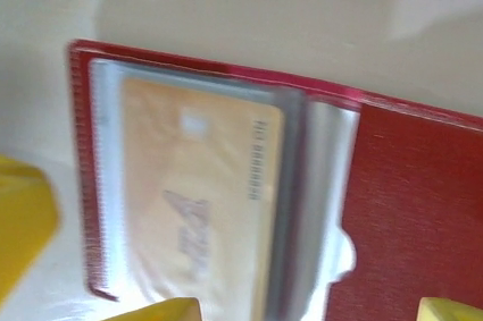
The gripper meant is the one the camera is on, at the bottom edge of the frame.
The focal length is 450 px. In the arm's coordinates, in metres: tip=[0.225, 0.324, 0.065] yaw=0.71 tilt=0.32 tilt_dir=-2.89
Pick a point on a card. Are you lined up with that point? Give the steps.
Card: at (198, 195)
Spot straight below the gripper: (349, 231)
Gap right in the image ≈ -0.049 m
Gap up in the image ≈ 0.006 m
Image right, in the arm's axes = (cos(yaw), sin(yaw)) = (cos(0.71), sin(0.71)) = (0.758, 0.652)
Image up, in the arm's axes = (-sin(yaw), cos(yaw)) = (-0.652, 0.758)
Move = gap right · image right + gap up · image up = -0.049 · (0.758, 0.652) + 0.006 · (-0.652, 0.758) = (-0.041, -0.027) m
New position = tip + move = (0.225, 0.324) + (-0.041, -0.027) = (0.184, 0.297) m
Length of the move = √((-0.041)² + (-0.027)²) = 0.049 m
Lined up (within 0.02 m)? 0.049 ≥ 0.02, so no
